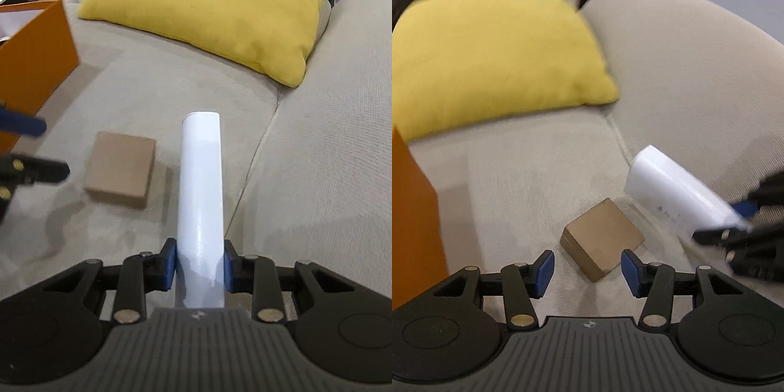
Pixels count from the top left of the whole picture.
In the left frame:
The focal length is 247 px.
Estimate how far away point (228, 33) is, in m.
0.303
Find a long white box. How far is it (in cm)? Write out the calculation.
Location: (201, 193)
Opposite edges: (178, 209), (222, 209)
Apparent size = 222 − 178 = 44 px
Actual size ≈ 2.4 cm
Depth = focal length × actual size / apparent size = 247 × 2.4 / 44 = 13.5 cm
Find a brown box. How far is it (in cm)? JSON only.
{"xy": [120, 168], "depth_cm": 21.6}
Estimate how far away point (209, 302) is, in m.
0.116
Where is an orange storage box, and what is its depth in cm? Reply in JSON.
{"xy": [24, 62], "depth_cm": 20.8}
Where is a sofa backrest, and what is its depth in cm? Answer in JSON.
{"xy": [367, 130], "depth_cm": 14.4}
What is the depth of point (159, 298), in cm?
20.4
